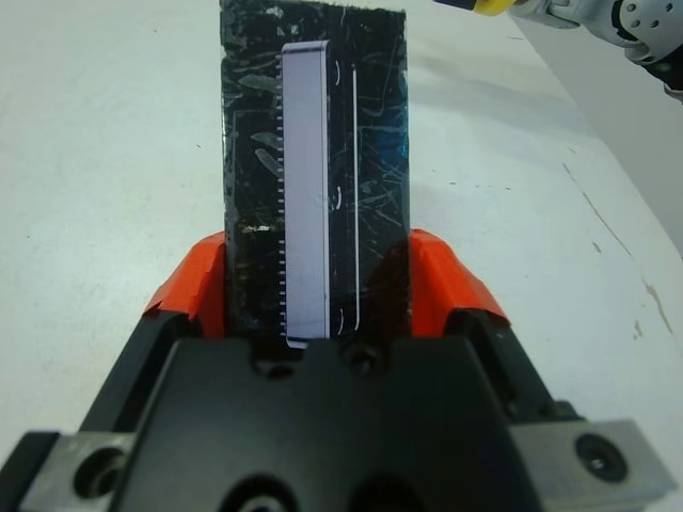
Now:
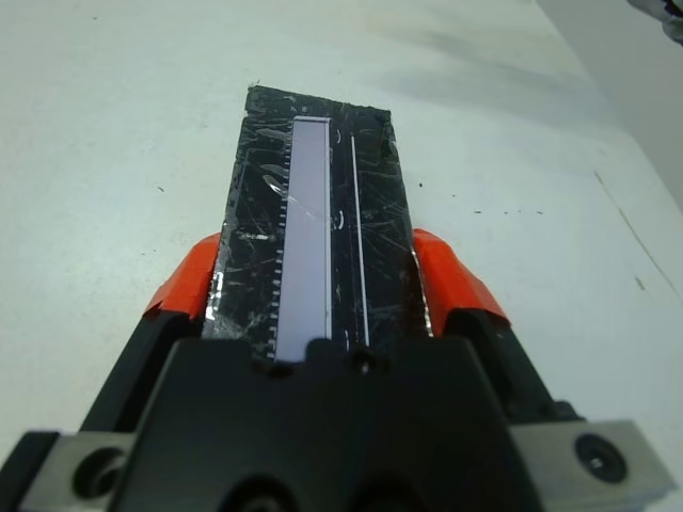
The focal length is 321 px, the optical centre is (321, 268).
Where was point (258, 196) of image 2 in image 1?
moved
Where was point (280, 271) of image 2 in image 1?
moved
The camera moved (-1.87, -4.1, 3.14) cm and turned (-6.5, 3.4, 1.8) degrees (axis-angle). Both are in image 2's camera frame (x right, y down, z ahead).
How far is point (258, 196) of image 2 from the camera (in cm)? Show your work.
In image 1: it moved, so can't triangulate
Depth by eye ≈ 11.3 cm
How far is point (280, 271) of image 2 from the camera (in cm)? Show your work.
In image 1: it moved, so can't triangulate
Depth by eye ≈ 10.0 cm
